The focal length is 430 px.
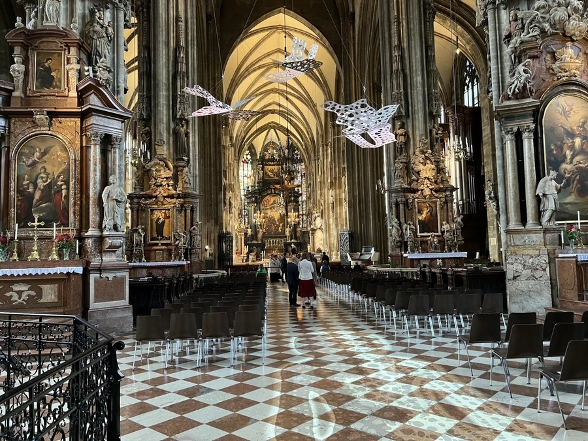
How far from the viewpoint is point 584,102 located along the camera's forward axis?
962cm

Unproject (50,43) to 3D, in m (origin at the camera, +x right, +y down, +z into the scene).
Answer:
(-5.11, -3.72, 9.06)

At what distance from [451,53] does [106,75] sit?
26941 mm

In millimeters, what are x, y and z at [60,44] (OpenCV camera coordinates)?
(-4919, -3715, 9086)

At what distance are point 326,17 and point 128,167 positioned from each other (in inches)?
756

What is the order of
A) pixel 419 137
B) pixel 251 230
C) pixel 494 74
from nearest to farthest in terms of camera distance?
pixel 494 74, pixel 419 137, pixel 251 230

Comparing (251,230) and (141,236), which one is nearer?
(141,236)

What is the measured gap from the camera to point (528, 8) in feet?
33.2

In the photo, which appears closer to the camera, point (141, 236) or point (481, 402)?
point (481, 402)

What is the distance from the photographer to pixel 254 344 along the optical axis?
7824mm

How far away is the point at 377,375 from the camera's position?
5.52 metres

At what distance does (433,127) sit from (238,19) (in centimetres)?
2009

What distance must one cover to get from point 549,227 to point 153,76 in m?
16.0

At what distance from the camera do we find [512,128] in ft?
32.3

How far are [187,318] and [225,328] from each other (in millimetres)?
563

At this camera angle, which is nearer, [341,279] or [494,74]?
[494,74]

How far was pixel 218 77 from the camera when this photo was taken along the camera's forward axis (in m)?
30.8

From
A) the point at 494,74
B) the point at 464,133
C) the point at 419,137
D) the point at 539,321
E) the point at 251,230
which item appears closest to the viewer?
the point at 539,321

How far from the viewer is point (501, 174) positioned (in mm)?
10398

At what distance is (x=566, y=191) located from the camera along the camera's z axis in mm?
9539

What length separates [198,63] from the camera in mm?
27250

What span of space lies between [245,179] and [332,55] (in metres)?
33.1

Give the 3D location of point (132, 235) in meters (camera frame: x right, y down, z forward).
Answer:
(-6.35, 0.59, 17.00)
